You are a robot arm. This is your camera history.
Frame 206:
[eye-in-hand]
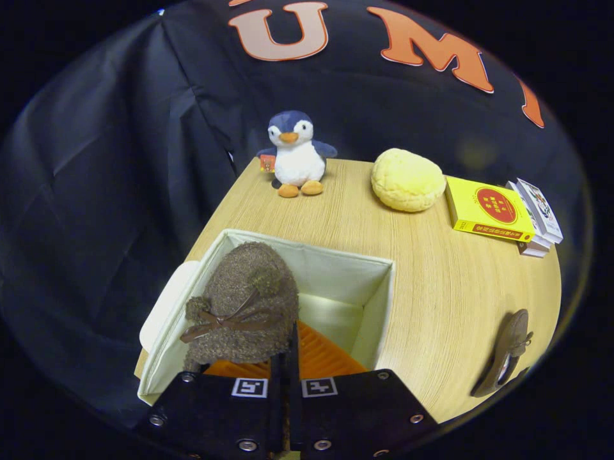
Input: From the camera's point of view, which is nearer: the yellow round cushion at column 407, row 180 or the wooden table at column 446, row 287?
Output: wooden table
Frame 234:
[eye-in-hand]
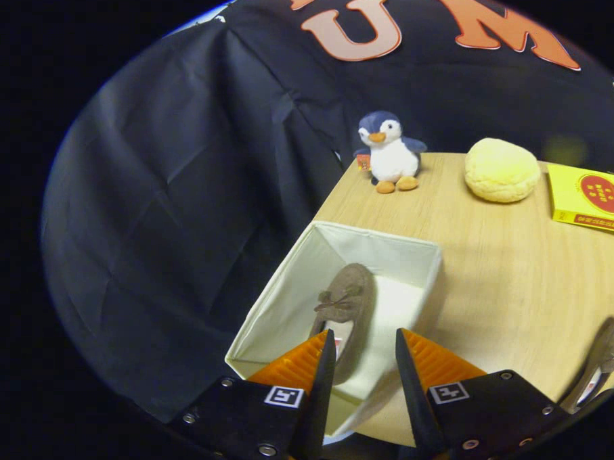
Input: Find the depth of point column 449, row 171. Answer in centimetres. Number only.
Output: 46.4
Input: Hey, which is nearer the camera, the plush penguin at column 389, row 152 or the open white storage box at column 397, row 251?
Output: open white storage box
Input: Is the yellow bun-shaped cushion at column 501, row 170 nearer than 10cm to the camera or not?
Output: no
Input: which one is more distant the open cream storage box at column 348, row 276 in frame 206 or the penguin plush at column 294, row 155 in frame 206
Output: penguin plush
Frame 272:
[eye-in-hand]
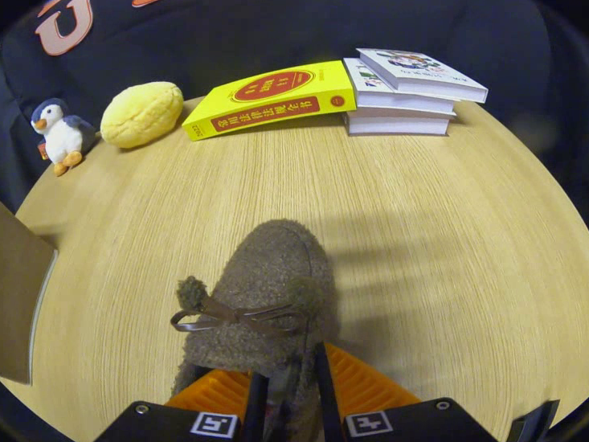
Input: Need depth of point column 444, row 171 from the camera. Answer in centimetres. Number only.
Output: 27.1
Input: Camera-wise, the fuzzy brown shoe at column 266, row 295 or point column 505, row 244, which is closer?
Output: fuzzy brown shoe at column 266, row 295
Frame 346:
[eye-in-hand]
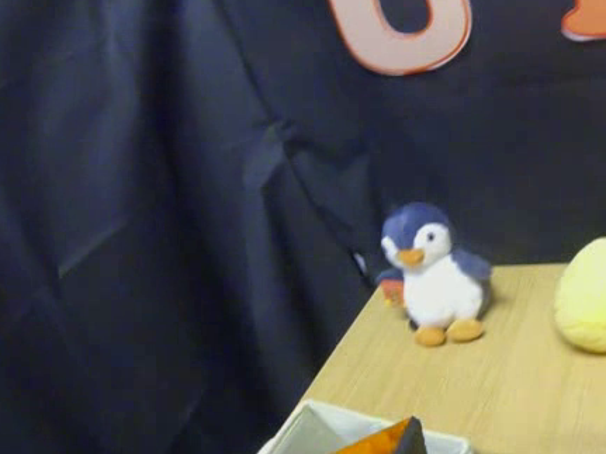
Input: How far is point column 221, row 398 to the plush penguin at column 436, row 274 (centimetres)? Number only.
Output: 67.2
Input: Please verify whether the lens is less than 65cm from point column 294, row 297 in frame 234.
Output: yes
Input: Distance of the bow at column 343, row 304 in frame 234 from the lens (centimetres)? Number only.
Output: 32.4
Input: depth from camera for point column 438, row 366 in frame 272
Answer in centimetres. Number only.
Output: 14.7
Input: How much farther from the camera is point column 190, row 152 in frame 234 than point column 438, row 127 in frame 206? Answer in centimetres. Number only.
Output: 21.0
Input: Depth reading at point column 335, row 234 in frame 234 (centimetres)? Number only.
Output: 29.3
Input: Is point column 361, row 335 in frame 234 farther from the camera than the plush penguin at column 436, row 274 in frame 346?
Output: no
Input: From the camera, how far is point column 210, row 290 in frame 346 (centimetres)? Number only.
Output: 105.2
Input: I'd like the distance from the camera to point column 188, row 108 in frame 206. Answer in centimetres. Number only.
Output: 55.9
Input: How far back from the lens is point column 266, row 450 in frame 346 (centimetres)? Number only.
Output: 39.7
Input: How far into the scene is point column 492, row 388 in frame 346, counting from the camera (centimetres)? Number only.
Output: 52.0
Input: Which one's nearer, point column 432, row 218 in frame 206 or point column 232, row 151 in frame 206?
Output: point column 432, row 218 in frame 206
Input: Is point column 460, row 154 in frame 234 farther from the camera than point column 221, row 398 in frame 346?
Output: no
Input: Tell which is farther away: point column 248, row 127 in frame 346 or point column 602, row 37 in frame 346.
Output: point column 248, row 127 in frame 346
